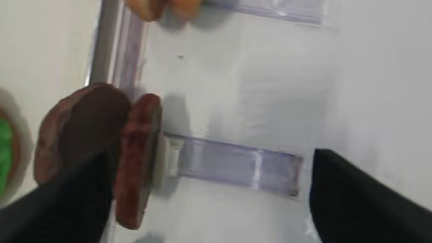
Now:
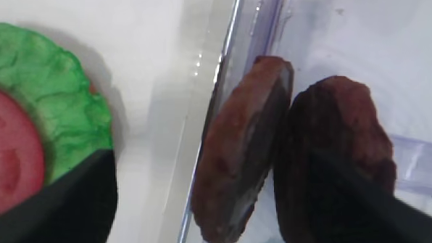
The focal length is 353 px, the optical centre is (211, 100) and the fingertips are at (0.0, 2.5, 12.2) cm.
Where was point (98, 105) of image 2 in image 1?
[1, 126]
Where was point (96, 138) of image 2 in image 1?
[0, 149]
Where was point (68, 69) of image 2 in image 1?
out of view
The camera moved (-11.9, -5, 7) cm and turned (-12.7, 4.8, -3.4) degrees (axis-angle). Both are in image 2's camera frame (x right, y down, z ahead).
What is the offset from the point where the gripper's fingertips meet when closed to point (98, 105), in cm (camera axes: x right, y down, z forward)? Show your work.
Match in image 1: (1, 126)
Lens distortion: small
With the camera's turn undone = (1, 126) rotated by (12.7, -4.8, 3.4) degrees = (-43, 32)
Shift in x = -43 - 98 = -141 px
Pixels from centre = -43 - 211 = -254 px
Depth = (focal length * move right - pixels from centre * move ahead) / shift = (353 * (-11.9) - (-254) * 7) / (-141) = (-4200.7 - (-1778)) / (-141) = -2422.7 / (-141) = 17.2 cm
Right of the camera = (x - centre x) * depth / focal length = (98 - 211) * 17.2 / 353 = -5.5 cm
Down from the camera = (y - centre y) * depth / focal length = (105 - 100) * 17.2 / 353 = 0.2 cm
Offset = (right, down, depth) - fingertips = (-5.5, 0.2, 17.2) - (0.0, 2.5, 12.2) = (-5.5, -2.3, 5.0) cm
Would closing now pinch that exact spot? no
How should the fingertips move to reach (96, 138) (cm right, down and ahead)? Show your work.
Match in image 1: (0, 149)
Lens distortion: small
With the camera's turn undone = (0, 149) rotated by (12.7, -4.8, 3.4) degrees = (-42, 57)
Shift in x = -42 - 96 = -138 px
Pixels from centre = -42 - 211 = -253 px
Depth = (focal length * move right - pixels from centre * move ahead) / shift = (353 * (-11.9) - (-253) * 7) / (-138) = (-4200.7 - (-1771)) / (-138) = -2429.7 / (-138) = 17.6 cm
Right of the camera = (x - centre x) * depth / focal length = (96 - 211) * 17.6 / 353 = -5.7 cm
Down from the camera = (y - centre y) * depth / focal length = (138 - 100) * 17.6 / 353 = 1.9 cm
Offset = (right, down, depth) - fingertips = (-5.7, 1.9, 17.6) - (0.0, 2.5, 12.2) = (-5.7, -0.6, 5.4) cm
Would closing now pinch that exact spot? no
